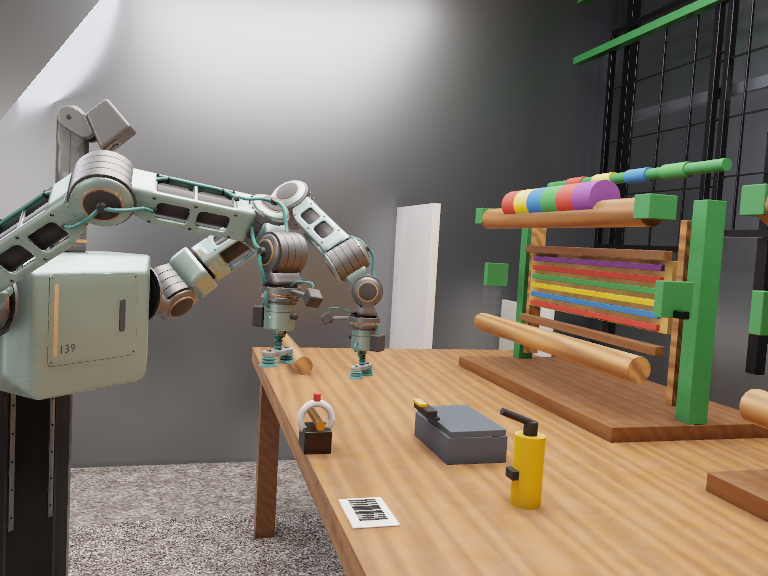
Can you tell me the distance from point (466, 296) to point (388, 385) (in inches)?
72.90

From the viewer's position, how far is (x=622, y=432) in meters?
1.665

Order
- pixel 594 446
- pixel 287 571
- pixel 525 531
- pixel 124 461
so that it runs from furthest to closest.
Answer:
pixel 124 461 > pixel 287 571 > pixel 594 446 > pixel 525 531

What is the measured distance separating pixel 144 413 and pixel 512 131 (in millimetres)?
2611

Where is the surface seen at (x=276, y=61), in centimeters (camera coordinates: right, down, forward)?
(-57.3, -120.7, 354.9)

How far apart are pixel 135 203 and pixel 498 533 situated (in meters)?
0.789

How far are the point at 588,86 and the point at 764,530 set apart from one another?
11.105ft

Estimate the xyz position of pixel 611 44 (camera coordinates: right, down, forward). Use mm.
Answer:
(1213, -1298, 3551)

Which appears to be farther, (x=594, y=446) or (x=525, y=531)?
(x=594, y=446)

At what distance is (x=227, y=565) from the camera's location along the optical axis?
2513 mm

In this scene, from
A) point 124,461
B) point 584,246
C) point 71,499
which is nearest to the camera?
point 71,499

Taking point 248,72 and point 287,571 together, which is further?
point 248,72

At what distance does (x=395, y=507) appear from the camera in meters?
1.178

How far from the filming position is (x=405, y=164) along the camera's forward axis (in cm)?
378.8

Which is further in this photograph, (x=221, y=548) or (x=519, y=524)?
(x=221, y=548)

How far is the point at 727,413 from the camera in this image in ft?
6.162

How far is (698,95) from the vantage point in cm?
301.5

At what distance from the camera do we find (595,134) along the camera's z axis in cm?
410.2

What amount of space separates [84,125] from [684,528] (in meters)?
1.337

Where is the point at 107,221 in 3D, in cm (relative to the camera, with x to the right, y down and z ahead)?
(-43.3, -10.4, 104.2)

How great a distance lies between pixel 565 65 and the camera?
13.156ft

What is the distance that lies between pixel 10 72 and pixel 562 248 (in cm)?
274.1

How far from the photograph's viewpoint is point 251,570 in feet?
8.155
